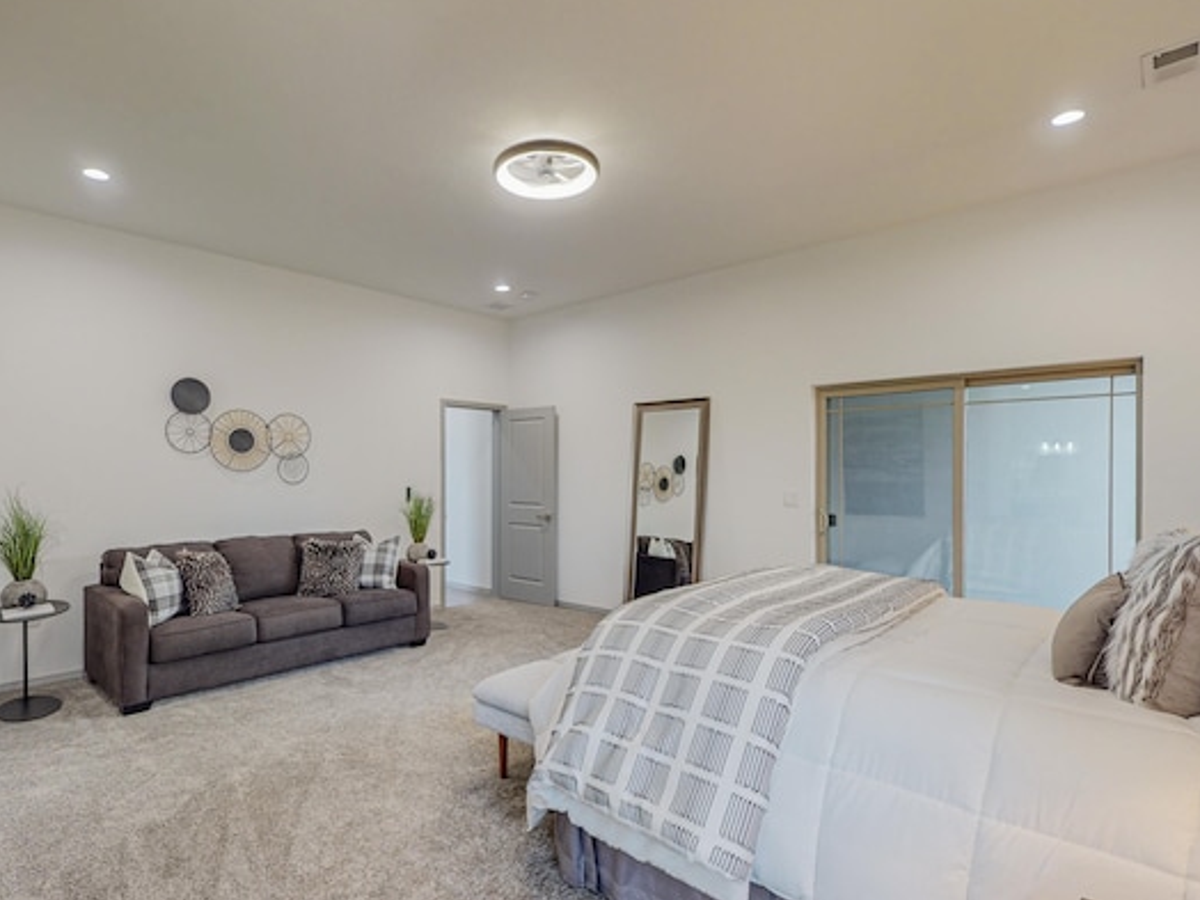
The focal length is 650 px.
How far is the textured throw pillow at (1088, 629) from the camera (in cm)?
169.7
